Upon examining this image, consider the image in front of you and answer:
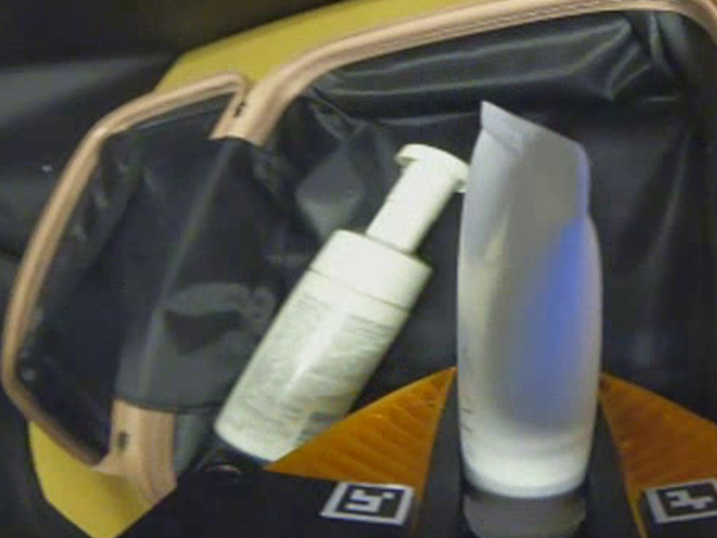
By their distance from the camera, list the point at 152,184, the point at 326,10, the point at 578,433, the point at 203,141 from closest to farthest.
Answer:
the point at 578,433 < the point at 203,141 < the point at 152,184 < the point at 326,10

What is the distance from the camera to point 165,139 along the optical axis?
0.35 m

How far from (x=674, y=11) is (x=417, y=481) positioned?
19.3 centimetres

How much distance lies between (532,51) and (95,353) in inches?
13.11

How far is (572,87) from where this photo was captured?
19.0 cm

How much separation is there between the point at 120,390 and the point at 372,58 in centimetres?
23.3

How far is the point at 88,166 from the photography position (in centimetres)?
40.9

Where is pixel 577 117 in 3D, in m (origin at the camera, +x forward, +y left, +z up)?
(0.199, -0.095, 0.076)

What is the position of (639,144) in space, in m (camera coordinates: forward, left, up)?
(0.178, -0.114, 0.057)

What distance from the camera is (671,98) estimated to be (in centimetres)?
17.1

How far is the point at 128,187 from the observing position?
1.199ft

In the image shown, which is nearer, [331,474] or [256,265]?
[331,474]

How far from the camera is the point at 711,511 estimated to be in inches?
2.25

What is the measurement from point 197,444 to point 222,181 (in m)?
0.15

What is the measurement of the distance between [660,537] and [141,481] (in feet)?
0.80

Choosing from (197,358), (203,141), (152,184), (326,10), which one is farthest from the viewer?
(326,10)

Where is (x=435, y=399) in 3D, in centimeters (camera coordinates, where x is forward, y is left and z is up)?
(12.8, -1.8, -3.9)

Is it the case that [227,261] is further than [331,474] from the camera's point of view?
Yes

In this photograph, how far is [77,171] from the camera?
0.41 meters

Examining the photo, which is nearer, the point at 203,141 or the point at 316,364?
the point at 316,364

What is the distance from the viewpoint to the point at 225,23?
45.0 cm

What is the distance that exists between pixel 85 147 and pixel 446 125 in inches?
13.73

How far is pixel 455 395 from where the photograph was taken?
13.0 cm
